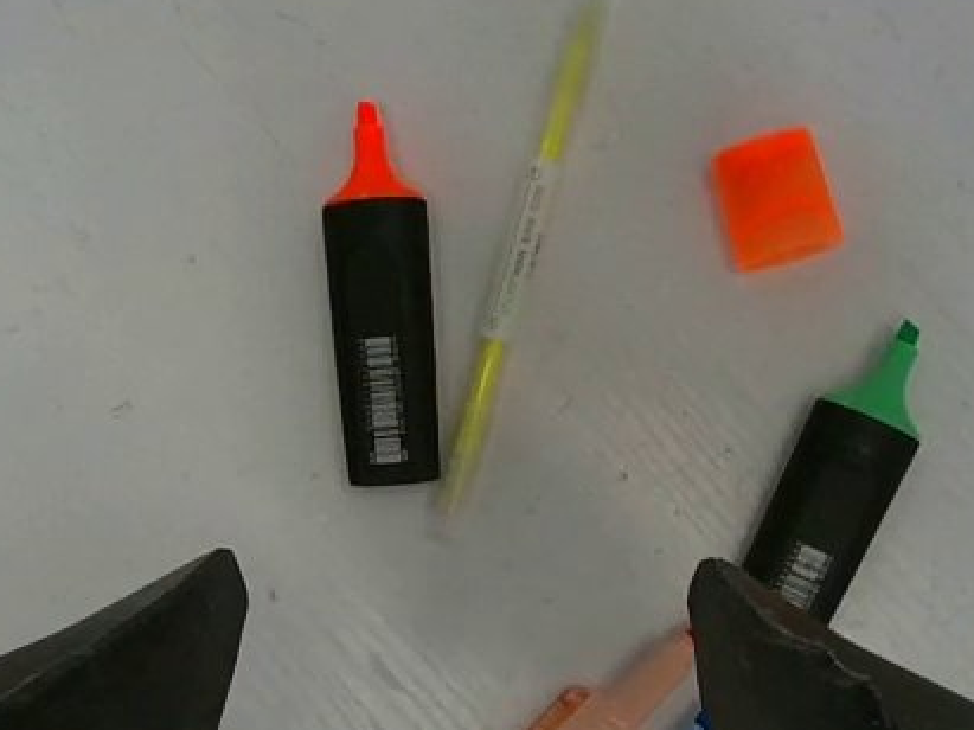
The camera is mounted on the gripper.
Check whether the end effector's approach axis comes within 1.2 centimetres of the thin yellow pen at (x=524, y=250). No
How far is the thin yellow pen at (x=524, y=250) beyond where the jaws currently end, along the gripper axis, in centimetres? Approx. 11.9 centimetres.
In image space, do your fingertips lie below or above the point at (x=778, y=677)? The fingertips appear above the point at (x=778, y=677) in the picture.
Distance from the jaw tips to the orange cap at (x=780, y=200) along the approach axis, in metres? Approximately 0.119 metres.
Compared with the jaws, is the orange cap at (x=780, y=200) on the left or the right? Right, judging by the image.
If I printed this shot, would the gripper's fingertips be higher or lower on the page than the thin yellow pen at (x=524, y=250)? The gripper's fingertips are lower in the shot.
